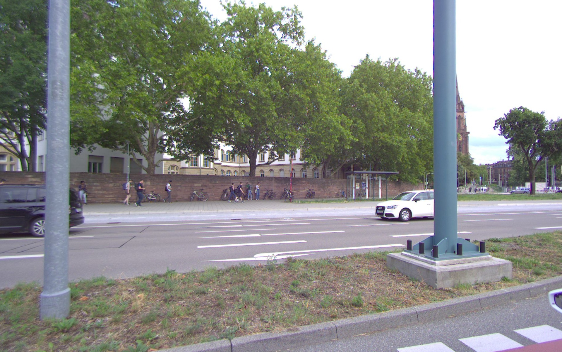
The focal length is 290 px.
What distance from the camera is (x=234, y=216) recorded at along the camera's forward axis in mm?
15377

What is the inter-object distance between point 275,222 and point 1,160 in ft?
128

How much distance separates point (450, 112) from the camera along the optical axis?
4436 millimetres

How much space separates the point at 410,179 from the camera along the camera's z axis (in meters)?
45.8

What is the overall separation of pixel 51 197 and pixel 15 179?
22418mm

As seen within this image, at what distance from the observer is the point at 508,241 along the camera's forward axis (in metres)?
6.78

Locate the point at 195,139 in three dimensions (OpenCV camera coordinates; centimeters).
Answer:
(-854, -358, 2811)

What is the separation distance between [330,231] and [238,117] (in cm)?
1269

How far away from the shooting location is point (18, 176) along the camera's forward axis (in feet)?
63.0

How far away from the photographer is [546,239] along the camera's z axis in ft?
23.2

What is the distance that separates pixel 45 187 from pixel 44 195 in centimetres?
7

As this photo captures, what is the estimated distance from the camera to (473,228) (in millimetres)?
9781

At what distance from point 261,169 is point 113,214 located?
5245 centimetres

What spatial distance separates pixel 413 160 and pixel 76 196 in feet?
139

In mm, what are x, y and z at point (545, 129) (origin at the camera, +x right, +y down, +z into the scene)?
(31723, -5683, 34881)

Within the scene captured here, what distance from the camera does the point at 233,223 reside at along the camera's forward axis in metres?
12.1

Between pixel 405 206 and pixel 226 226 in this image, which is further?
pixel 405 206

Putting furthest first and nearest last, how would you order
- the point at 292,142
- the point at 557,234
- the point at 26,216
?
the point at 292,142 → the point at 26,216 → the point at 557,234

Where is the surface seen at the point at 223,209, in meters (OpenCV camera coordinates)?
(-3.78, 1.91, 18.15)

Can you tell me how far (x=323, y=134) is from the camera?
27866 millimetres

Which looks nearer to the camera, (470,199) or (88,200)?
(88,200)

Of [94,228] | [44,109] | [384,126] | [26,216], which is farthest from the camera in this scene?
[384,126]

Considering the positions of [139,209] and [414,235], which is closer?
[414,235]
